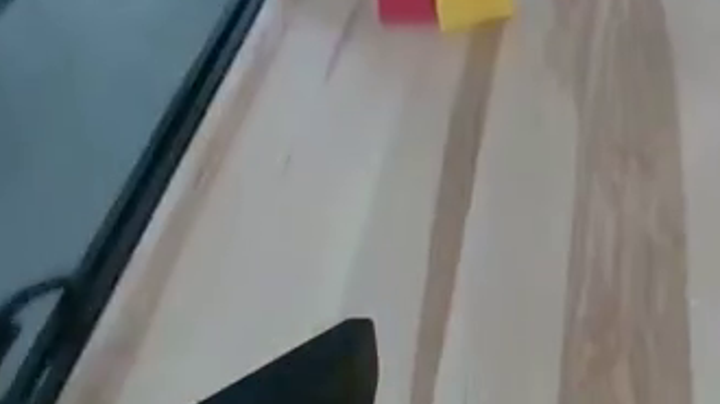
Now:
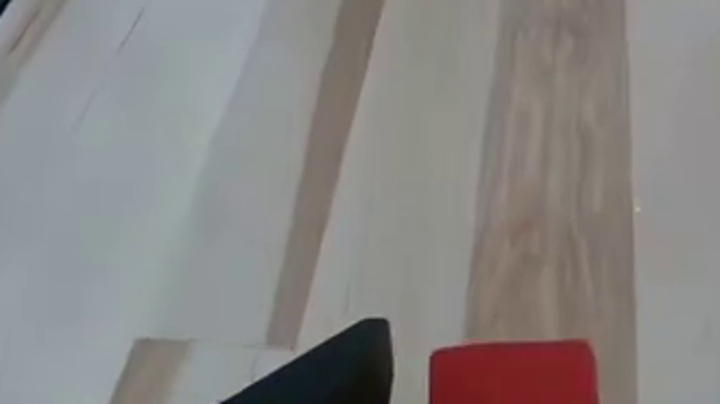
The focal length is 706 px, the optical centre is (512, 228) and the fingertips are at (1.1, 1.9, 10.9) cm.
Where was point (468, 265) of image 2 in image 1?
[559, 359]
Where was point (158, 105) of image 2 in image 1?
[310, 226]
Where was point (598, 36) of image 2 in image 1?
[659, 156]
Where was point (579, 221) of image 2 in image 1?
[646, 321]
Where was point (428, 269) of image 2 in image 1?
[529, 363]
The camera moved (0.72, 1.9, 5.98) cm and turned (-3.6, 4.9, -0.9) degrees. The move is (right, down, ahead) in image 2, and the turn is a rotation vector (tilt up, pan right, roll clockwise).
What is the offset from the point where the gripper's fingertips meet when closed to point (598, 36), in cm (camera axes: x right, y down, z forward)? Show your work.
In image 1: (659, 156)
Lens distortion: small
With the camera's turn undone = (659, 156) rotated by (3.6, -4.9, 0.9) degrees = (599, 114)
Disparity in y = 114 − 36 = 78 px
Pixels from centre = 114 − 228 = -114 px
Depth = (focal length × move down − pixels from centre × move ahead) ÷ disparity = (706 × 1.9 − (-114) × 5.98) ÷ 78 = (1341.4 − (-681.72)) ÷ 78 = 2023.12 ÷ 78 = 25.9 cm
Right of the camera = (x − centre x) × depth ÷ focal length = (598 − 512) × 25.9 ÷ 706 = 3.2 cm
Down from the camera = (y − centre y) × depth ÷ focal length = (36 − 228) × 25.9 ÷ 706 = -7.0 cm
From the fingertips = (right, down, depth) − fingertips = (3.2, -7.0, 25.9) − (1.1, 1.9, 10.9) = (2.1, -8.9, 15.0) cm
Is that point where the fingertips would close? no
